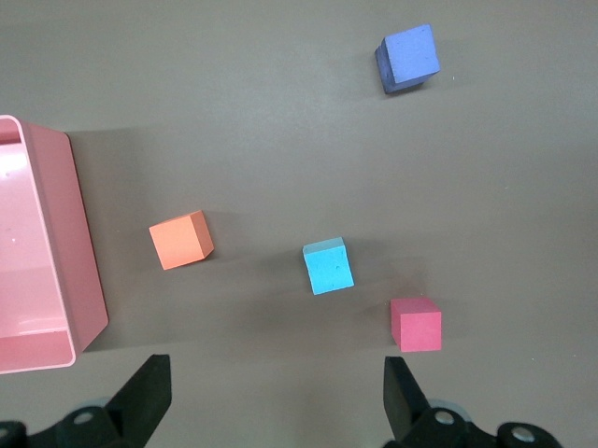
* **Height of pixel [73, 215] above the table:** 4 centimetres
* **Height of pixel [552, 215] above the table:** 0 centimetres
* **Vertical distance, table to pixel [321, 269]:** 6 centimetres
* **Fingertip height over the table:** 39 centimetres
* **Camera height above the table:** 54 centimetres
